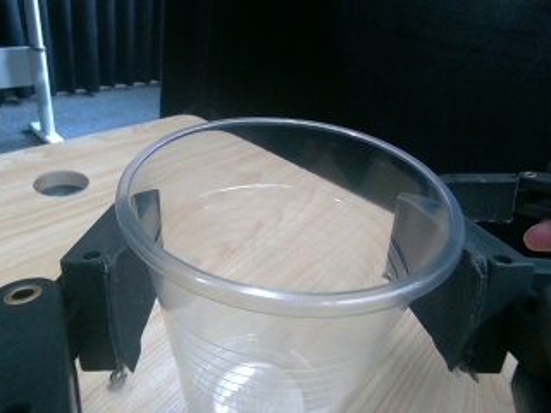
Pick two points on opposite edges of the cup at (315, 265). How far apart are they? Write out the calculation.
Physical size ≈ 5.4 cm
Endpoints: (148, 265), (453, 265)
Apparent size = 453 - 148 = 305 px
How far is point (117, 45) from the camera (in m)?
2.293
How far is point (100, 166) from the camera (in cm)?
40.8
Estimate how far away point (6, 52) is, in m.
1.443
